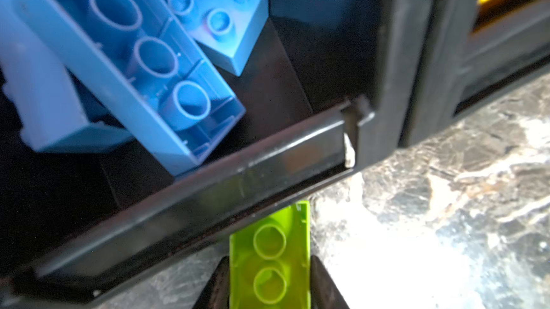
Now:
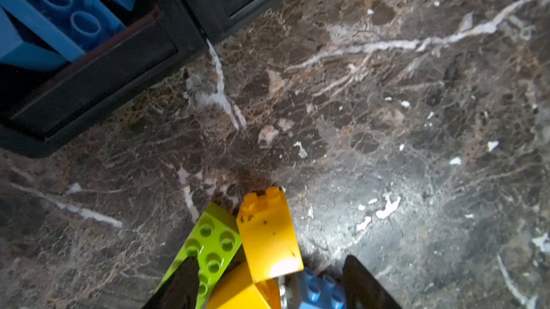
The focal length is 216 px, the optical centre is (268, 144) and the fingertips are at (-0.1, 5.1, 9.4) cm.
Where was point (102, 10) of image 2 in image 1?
[212, 78]
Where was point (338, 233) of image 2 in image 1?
out of view
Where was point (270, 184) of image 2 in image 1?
out of view
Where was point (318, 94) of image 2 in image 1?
[506, 219]
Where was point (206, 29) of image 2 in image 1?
[413, 135]
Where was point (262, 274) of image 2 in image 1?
out of view
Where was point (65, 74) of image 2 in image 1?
[156, 199]
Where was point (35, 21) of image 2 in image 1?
[118, 95]
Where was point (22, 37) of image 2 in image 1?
[88, 114]
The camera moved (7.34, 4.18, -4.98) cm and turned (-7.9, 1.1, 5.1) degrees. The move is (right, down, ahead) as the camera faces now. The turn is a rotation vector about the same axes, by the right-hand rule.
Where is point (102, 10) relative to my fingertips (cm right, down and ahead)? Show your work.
Match in image 1: (212, 78)
Lens distortion: small
Corrected for the turn = (212, 78) rotated by (7.9, -1.1, -5.1) degrees = (197, 49)
Disparity in x = 197 - 102 = 95 px
Pixels from centre = 197 - 268 = -71 px
Depth = (focal length × move right - pixels from centre × move ahead) / disparity = (216 × 7.34 - (-71) × (-4.98)) / 95 = (1585.44 - 353.58) / 95 = 1231.86 / 95 = 13.0 cm
Right of the camera ≈ -10.0 cm
Down from the camera ≈ -7.6 cm
From the fingertips = (right, down, depth) - fingertips = (-10.0, -7.6, 13.0) - (-0.1, 5.1, 9.4) = (-9.9, -12.7, 3.6) cm
Between the fingers? no
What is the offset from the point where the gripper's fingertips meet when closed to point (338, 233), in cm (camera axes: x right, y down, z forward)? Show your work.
Match in image 1: out of view, so can't triangulate
Estimated depth ≈ 16.0 cm
Right of the camera ≈ 5.3 cm
Down from the camera ≈ 6.2 cm
From the fingertips = (right, down, depth) - fingertips = (5.3, 6.2, 16.0) - (-0.1, 5.1, 9.4) = (5.4, 1.1, 6.6) cm
Between the fingers? no
